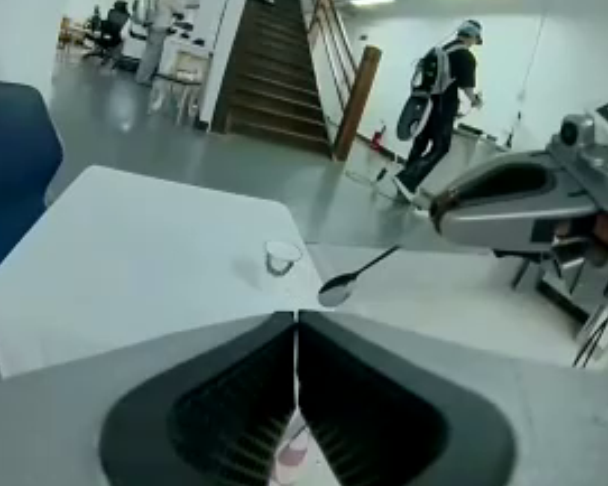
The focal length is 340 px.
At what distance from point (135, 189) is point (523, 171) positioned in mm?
915

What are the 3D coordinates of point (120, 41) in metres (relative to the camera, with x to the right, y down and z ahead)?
(-3.021, -3.078, 4.358)

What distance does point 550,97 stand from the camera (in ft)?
7.998

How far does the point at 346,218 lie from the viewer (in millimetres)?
2231

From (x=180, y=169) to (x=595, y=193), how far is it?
2.313 metres

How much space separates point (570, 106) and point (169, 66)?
12.300ft

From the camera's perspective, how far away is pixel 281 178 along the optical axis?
8.364 ft

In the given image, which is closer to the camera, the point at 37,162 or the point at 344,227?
the point at 37,162

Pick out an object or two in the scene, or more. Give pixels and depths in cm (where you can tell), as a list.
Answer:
- cup (279, 258): 68.4 cm
- spoon (353, 276)

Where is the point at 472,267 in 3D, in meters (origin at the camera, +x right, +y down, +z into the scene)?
(1.178, 0.214, 2.311)

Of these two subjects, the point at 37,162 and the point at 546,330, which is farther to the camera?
the point at 546,330

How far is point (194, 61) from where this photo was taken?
2829mm

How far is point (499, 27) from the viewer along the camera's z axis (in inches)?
109.04

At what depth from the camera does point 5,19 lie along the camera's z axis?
0.712 m

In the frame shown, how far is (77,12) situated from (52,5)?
537.8 centimetres

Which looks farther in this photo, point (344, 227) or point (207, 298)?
point (344, 227)

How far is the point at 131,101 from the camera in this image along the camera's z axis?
10.354 feet

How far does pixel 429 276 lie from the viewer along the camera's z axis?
2.214 m
